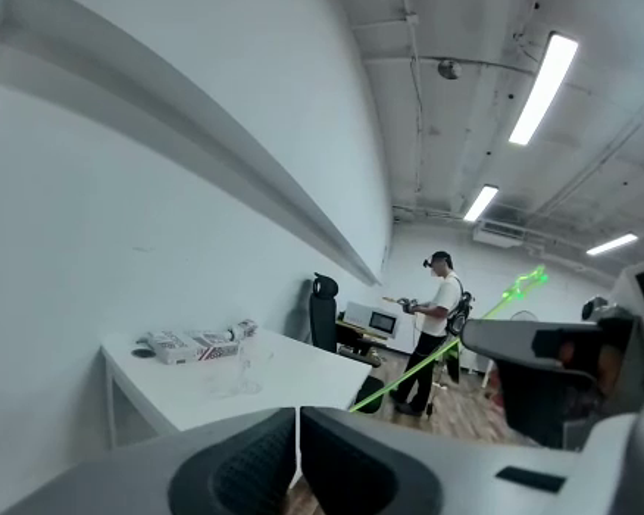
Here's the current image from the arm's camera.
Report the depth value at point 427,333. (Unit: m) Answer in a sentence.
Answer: Relative to the camera, point 427,333 sits at a depth of 2.269 m.
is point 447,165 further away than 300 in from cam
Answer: No.
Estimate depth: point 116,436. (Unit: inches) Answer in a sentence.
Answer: The depth of point 116,436 is 14.6 in.
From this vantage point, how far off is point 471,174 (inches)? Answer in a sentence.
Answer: The range from the camera to point 471,174 is 132.5 in.
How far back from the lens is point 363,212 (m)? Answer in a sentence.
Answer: Relative to the camera, point 363,212 sits at a depth of 2.342 m.
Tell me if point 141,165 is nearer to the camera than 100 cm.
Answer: Yes.
